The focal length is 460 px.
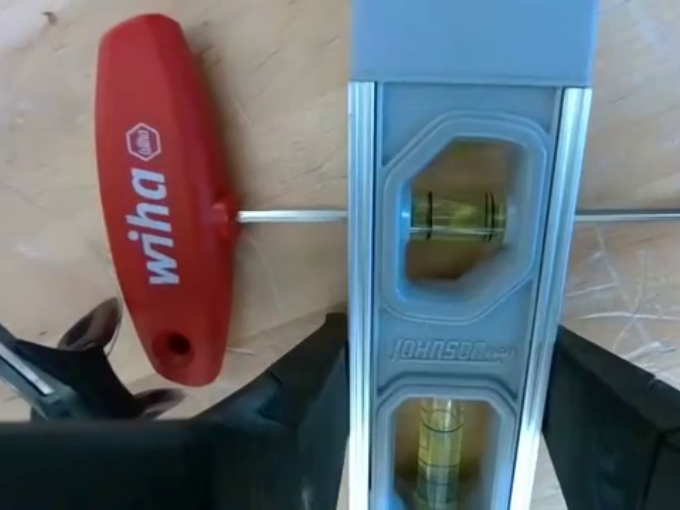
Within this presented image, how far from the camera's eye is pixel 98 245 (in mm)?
113

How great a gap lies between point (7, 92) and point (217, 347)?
0.07 meters

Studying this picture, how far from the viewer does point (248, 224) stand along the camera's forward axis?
4.08 inches

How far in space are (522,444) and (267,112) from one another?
8.5 cm

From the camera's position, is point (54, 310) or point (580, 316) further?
point (54, 310)

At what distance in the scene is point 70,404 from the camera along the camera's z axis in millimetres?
96

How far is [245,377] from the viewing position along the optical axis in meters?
0.11

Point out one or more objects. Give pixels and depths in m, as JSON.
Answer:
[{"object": "silver level", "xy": [469, 284], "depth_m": 0.085}, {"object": "red T-handle key", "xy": [163, 199], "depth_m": 0.091}]

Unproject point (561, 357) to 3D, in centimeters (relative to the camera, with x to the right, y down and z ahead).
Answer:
(4.1, 1.9, 8.0)

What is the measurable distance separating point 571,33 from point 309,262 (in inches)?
2.61

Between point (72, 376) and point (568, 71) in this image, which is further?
point (72, 376)

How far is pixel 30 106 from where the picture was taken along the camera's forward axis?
0.11 m

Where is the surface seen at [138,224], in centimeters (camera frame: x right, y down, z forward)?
(-3.8, -0.6, 9.3)

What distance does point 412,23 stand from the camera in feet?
0.24

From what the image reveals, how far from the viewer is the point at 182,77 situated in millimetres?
88

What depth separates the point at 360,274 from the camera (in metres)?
0.08

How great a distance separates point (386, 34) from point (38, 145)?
0.08m

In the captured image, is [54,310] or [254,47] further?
[54,310]
